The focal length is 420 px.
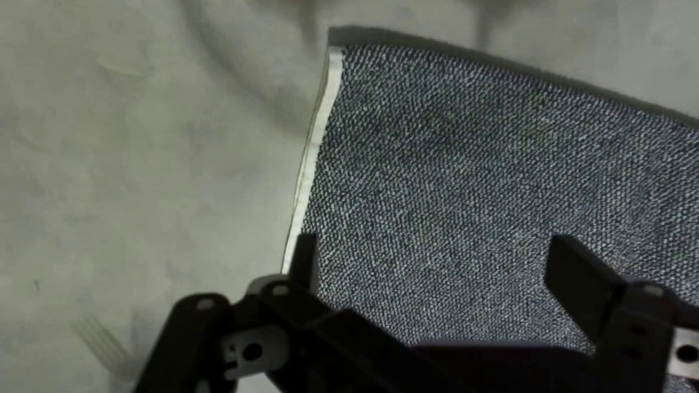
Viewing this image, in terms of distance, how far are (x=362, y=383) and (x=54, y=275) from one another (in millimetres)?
340

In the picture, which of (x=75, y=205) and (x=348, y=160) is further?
(x=75, y=205)

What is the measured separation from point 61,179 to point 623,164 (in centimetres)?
38.0

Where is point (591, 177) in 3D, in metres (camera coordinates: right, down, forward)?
(0.162, -0.013, 0.279)

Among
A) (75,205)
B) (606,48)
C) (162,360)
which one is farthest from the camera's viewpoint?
(75,205)

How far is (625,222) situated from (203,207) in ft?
0.968

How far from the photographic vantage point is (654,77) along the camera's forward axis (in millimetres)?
259

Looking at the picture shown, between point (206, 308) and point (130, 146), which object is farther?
point (130, 146)

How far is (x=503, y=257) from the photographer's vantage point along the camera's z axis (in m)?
0.301

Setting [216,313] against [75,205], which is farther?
[75,205]

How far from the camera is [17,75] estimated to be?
0.891 ft

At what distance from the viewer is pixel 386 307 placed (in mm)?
320

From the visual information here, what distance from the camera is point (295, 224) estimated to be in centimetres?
29.9

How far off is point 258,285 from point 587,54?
24.5cm

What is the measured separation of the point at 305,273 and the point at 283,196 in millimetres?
176

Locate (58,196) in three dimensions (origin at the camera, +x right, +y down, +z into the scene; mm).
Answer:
(-206, 0, 304)

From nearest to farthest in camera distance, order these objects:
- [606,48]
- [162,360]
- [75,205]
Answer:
[162,360] → [606,48] → [75,205]

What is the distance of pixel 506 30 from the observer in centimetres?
25.1

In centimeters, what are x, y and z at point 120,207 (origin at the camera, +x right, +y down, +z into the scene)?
(-16.4, 0.8, 30.6)

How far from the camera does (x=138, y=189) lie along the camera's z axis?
300mm

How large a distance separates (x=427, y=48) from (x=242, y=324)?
20.4 cm

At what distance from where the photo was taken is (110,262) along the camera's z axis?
12.79 inches

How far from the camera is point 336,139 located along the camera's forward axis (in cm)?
27.2
